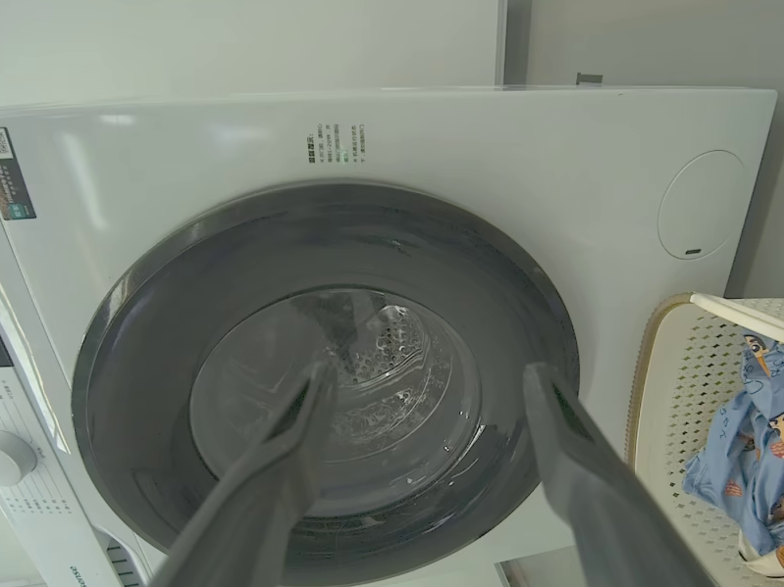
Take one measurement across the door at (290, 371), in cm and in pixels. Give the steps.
Physical size: about 39.5 cm
Opposite edges: (96, 313), (517, 439)
Size in the image = sqrt((517 - 96)^2 + (439 - 313)^2) = 439 px
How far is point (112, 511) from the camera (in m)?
0.471
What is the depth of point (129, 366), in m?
0.378
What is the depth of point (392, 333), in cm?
46.2
